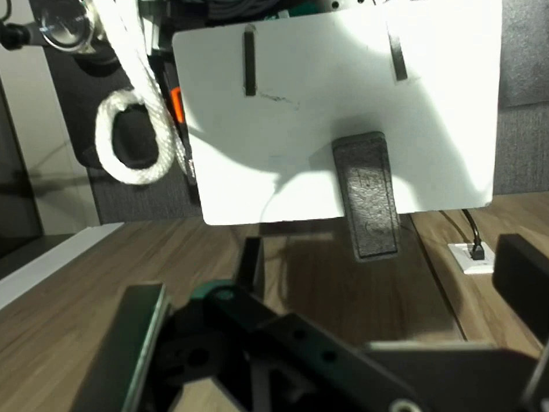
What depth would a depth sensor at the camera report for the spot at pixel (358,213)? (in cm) 41.1 centimetres.
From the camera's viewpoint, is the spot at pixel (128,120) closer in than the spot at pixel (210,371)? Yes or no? No.
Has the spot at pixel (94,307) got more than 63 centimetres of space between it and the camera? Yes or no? Yes.
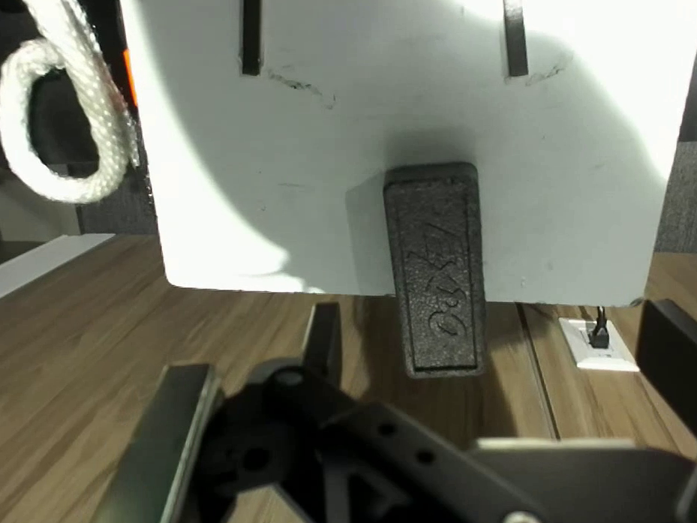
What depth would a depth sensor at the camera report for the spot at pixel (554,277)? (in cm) 31.9 centimetres.
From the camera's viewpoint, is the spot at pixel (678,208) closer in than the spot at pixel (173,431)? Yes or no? No.
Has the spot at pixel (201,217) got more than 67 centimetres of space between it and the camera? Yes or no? No.
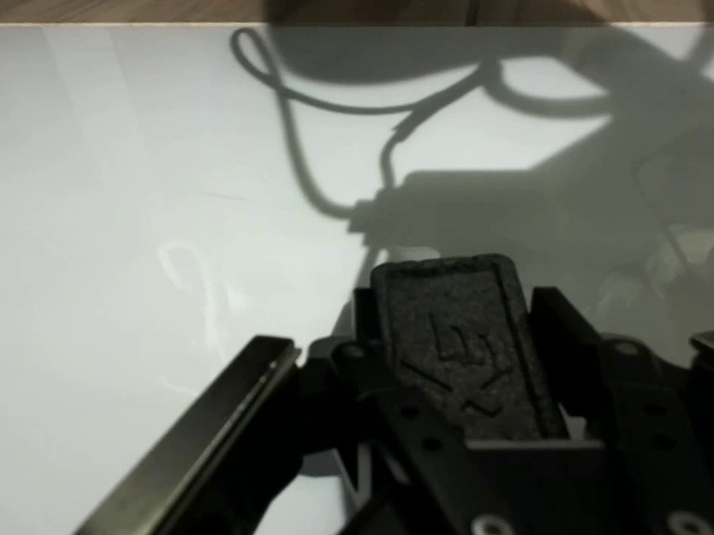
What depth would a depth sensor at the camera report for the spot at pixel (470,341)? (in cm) 15.0 centimetres.
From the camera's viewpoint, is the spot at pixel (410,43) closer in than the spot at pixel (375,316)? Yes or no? No.
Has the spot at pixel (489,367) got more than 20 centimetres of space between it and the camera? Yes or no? No.
